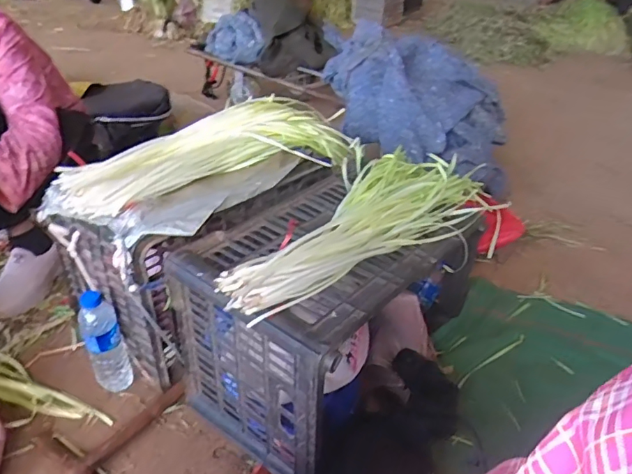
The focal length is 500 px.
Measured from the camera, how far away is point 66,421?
0.821 m

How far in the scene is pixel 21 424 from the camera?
2.658 feet

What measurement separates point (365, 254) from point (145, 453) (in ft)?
1.542

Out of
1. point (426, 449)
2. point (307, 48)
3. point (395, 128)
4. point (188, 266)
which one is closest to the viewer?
point (188, 266)

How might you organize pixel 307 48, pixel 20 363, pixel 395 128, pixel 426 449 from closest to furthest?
pixel 426 449, pixel 20 363, pixel 395 128, pixel 307 48

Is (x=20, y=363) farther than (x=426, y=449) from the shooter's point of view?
Yes

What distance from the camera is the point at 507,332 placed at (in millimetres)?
1013

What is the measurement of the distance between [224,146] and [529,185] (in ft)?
2.985

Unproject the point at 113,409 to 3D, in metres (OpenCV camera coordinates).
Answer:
(-0.345, 0.294, 0.850)

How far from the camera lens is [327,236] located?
0.718m

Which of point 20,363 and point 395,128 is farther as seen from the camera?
point 395,128

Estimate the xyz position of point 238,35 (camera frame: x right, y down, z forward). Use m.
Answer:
(-0.260, -0.680, 1.684)

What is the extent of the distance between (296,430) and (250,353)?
125mm

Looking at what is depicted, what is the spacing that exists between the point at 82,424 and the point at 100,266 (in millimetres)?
261

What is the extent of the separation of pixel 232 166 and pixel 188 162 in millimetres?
79

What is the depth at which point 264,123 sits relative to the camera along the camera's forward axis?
97.0cm

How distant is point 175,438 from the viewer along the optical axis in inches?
32.13

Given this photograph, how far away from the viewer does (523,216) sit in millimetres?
1347

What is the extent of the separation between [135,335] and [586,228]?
1145 millimetres

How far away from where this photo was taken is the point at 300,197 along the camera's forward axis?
863mm

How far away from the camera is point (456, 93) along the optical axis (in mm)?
1345

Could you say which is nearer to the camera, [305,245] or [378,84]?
[305,245]

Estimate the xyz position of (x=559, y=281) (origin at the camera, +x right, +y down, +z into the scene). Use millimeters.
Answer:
(569, 103, 1166)
